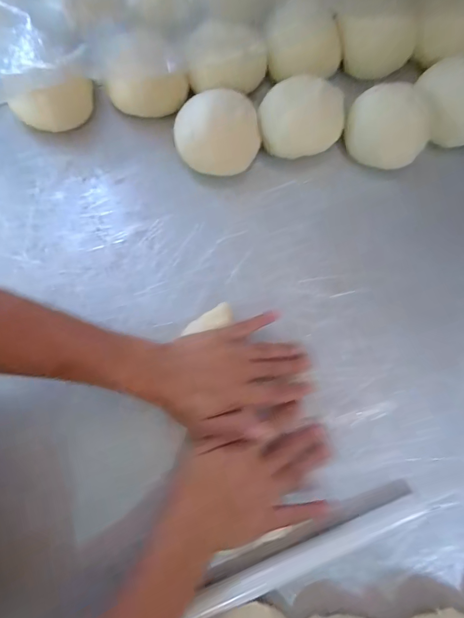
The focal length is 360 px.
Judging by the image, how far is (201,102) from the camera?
1.289ft

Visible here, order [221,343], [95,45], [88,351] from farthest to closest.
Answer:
[95,45] → [221,343] → [88,351]

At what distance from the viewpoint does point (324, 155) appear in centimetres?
42.2

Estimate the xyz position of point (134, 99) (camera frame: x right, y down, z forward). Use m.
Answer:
(-0.113, -0.244, 0.420)

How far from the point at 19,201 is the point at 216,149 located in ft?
0.773

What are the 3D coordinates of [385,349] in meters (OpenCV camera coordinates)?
(0.162, 0.043, 0.382)

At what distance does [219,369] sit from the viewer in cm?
33.1

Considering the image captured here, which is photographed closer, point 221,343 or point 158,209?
point 221,343

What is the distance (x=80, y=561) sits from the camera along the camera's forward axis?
0.337 metres

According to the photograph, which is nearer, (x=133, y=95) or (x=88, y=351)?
(x=88, y=351)

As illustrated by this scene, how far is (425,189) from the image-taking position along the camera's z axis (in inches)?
16.35

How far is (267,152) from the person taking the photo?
0.417 metres

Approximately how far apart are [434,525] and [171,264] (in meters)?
0.370

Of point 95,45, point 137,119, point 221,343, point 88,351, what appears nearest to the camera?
point 88,351

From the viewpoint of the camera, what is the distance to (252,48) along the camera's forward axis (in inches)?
15.72

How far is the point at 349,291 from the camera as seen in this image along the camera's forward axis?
397mm

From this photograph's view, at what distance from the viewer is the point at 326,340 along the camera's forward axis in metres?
0.383

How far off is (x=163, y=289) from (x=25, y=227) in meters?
0.177

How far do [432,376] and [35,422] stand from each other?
0.420m

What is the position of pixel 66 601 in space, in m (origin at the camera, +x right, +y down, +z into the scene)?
(-0.149, 0.263, 0.323)

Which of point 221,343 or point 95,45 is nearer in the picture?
point 221,343

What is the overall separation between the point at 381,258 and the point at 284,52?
26.0 centimetres

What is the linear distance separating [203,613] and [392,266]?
387 mm
